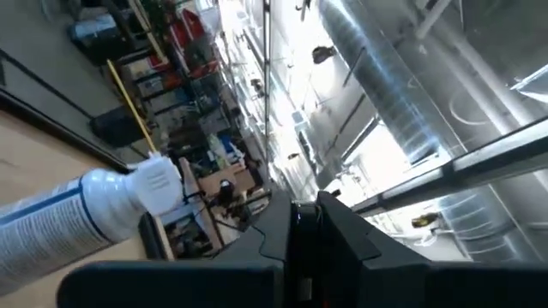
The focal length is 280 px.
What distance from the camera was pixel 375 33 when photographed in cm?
271.4

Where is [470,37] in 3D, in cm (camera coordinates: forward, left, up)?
(208.8, -149.6, 89.2)

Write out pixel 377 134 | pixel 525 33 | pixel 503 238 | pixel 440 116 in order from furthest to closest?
pixel 377 134, pixel 440 116, pixel 503 238, pixel 525 33

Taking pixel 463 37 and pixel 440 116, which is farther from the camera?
pixel 440 116

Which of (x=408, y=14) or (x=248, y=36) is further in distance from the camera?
(x=248, y=36)

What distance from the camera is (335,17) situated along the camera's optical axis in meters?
3.003

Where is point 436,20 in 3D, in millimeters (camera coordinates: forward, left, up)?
(2261, -1334, 1105)

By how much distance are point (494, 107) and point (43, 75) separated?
11.566 ft

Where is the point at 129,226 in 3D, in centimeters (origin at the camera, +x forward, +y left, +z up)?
(23.3, 12.2, -6.1)

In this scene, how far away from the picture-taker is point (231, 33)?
16.014 ft

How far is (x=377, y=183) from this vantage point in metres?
3.691

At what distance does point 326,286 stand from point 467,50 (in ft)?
8.723

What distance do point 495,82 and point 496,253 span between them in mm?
1299

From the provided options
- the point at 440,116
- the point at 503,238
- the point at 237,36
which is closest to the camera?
the point at 503,238

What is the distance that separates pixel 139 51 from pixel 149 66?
71.2 centimetres

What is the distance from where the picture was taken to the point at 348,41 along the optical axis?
2941 mm

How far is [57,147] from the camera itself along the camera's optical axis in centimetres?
49.0

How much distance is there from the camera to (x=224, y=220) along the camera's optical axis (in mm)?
2491

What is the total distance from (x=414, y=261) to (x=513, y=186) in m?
2.471

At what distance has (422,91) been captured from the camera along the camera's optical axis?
8.211 feet

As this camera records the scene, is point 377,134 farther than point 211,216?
Yes

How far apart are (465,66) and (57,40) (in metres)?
3.812

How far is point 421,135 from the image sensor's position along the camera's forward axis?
2.466m
